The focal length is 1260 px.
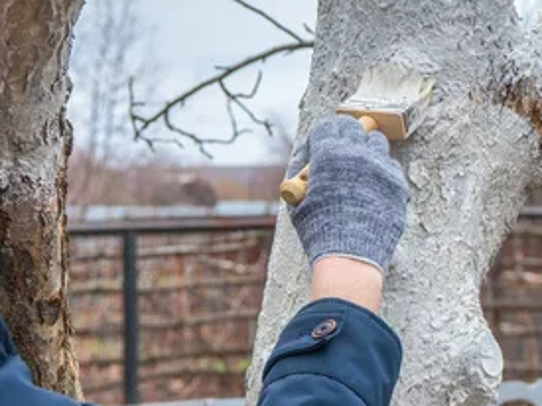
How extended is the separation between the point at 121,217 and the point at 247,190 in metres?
2.25

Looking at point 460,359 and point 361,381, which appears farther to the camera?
point 460,359

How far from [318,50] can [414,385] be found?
1.57 feet

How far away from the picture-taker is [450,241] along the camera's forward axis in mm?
1637

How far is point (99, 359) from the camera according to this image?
6.10 meters

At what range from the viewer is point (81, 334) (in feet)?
20.3

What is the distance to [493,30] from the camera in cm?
171

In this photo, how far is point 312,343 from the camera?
4.04 ft

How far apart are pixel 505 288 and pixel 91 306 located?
2591 mm

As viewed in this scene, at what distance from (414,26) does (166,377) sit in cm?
515

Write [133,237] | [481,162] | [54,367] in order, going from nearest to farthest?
[481,162] → [54,367] → [133,237]

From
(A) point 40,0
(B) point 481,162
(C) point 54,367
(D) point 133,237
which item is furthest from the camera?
(D) point 133,237

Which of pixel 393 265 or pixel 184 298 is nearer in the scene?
pixel 393 265

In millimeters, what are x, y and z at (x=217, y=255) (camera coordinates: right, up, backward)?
(-286, -279, -6795)

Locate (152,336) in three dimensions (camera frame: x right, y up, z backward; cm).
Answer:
(-62, -69, -662)

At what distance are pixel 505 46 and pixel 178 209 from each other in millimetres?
7640

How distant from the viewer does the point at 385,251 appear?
4.57 feet

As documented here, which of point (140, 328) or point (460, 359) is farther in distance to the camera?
point (140, 328)

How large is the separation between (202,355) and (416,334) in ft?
17.0

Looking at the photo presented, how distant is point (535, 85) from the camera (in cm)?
174

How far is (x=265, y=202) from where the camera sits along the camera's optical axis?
380 inches

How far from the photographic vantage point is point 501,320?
747cm

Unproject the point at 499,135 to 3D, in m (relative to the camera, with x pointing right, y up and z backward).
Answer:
(0.31, 0.09, -1.71)
